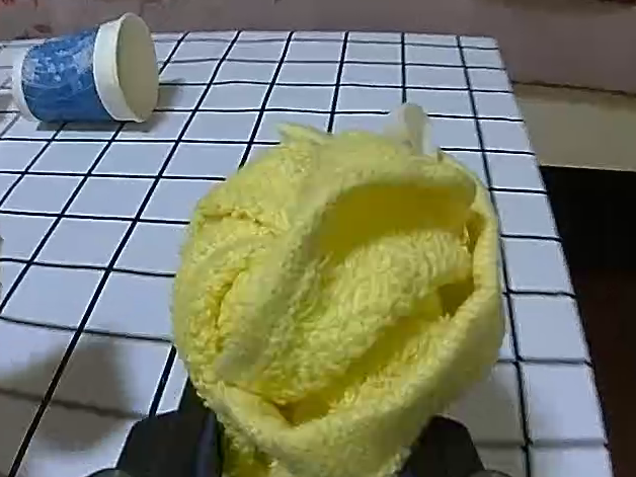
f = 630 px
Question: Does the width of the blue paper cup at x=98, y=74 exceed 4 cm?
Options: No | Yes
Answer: Yes

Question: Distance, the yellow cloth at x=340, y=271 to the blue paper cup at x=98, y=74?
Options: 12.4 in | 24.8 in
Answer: 12.4 in

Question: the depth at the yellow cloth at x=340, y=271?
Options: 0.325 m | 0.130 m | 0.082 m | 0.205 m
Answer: 0.082 m

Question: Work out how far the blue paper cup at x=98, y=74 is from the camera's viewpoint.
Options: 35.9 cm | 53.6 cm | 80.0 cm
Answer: 35.9 cm

